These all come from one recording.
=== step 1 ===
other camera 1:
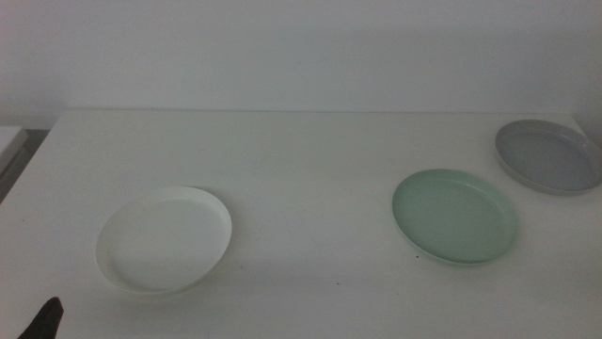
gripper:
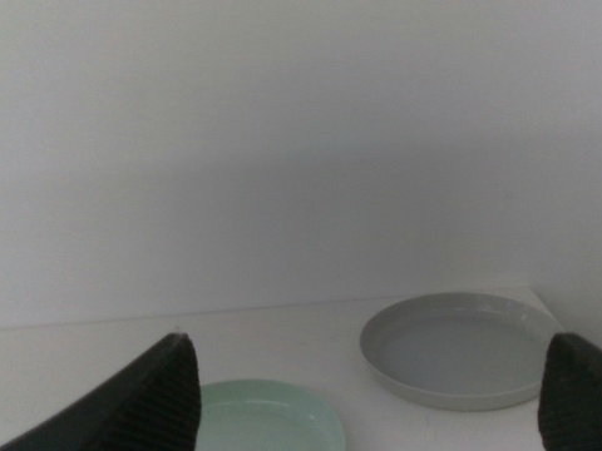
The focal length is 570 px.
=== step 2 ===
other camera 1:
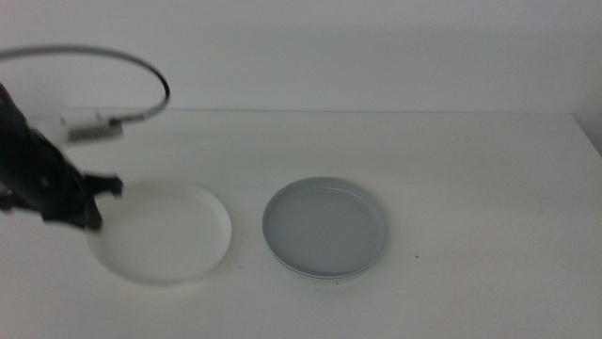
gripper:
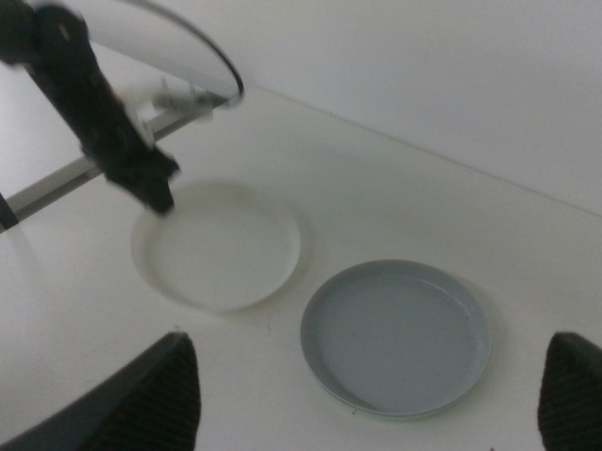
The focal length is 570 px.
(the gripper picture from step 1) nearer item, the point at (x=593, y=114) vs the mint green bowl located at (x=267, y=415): the mint green bowl located at (x=267, y=415)
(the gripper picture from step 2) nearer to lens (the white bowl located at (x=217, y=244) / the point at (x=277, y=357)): the point at (x=277, y=357)
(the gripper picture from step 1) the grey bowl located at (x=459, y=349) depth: 534 mm
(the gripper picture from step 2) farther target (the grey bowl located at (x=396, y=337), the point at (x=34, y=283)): the point at (x=34, y=283)
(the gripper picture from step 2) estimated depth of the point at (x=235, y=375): 545 mm
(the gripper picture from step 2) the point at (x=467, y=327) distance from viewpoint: 558 mm
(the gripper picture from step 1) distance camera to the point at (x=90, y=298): 662 mm
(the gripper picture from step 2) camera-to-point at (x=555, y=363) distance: 108 mm
